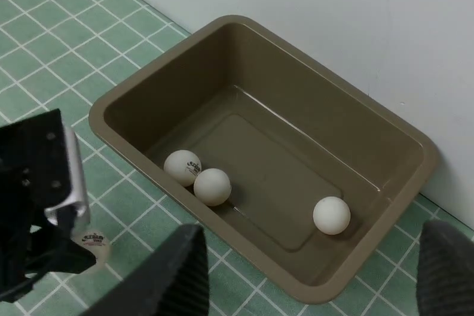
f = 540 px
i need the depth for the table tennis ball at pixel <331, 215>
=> About 565mm.
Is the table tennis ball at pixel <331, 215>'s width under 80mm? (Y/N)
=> Y.
